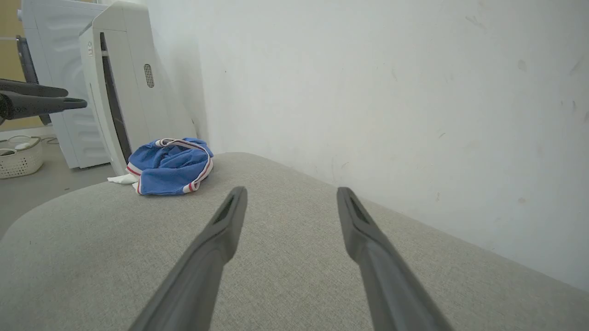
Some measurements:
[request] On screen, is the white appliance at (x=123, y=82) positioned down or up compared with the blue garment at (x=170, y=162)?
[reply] up
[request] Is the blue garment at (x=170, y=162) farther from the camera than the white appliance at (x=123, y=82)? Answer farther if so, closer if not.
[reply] closer
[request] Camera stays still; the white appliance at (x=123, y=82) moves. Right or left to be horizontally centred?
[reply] right
